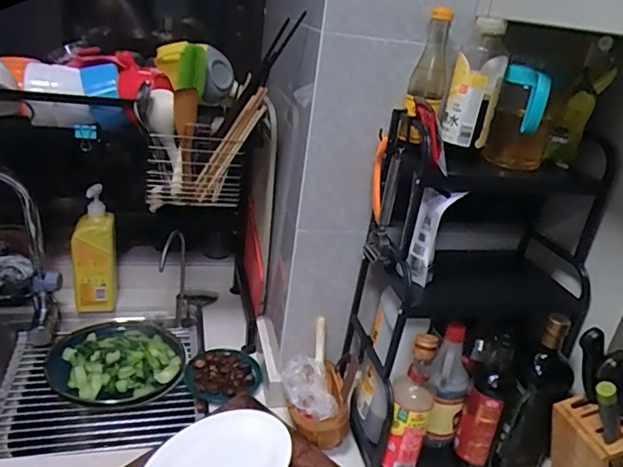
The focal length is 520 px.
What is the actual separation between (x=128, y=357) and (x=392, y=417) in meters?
0.529

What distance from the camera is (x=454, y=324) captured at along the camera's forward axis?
0.843 metres

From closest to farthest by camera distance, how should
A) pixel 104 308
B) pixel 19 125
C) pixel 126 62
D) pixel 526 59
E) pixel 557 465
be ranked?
1. pixel 526 59
2. pixel 557 465
3. pixel 19 125
4. pixel 126 62
5. pixel 104 308

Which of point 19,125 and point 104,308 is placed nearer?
point 19,125

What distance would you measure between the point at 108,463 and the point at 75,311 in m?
0.480

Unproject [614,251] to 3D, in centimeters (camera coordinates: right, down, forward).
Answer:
(44.1, 2.7, 77.5)

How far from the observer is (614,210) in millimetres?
770

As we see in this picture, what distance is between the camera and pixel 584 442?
73.7cm

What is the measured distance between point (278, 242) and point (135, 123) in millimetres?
364

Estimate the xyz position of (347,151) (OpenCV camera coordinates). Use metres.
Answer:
(0.057, -0.131, 0.839)

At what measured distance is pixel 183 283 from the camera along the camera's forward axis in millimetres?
1275

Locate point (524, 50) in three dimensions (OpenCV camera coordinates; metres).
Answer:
(0.299, -0.258, 0.741)

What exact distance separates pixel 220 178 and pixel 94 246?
1.229ft

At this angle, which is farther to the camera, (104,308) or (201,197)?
(104,308)

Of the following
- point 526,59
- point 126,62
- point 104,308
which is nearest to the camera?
point 526,59

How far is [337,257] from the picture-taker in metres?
0.914

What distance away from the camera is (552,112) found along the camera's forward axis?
2.439 ft

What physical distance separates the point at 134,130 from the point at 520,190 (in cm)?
67.7

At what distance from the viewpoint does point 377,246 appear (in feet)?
2.688

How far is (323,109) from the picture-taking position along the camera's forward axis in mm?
790

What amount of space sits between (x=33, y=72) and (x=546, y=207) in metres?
0.920

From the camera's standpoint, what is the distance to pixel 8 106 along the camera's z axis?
2.835 ft
